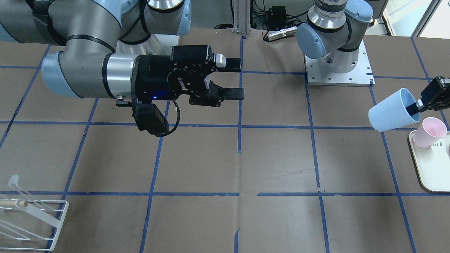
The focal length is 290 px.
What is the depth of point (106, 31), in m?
0.50
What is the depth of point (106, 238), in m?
0.77
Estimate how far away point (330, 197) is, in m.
0.86
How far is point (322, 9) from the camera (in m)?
0.83
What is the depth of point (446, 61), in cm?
116.9
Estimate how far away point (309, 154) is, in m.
0.94
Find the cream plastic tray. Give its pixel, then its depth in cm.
(437, 166), 92.7 cm
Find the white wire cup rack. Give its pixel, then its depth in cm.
(22, 220), 78.2 cm
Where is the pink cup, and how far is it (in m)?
(431, 129), 0.943 m
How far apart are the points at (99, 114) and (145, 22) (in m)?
0.34
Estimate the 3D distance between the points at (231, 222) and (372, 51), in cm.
88.0
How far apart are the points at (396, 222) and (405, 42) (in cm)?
79.0
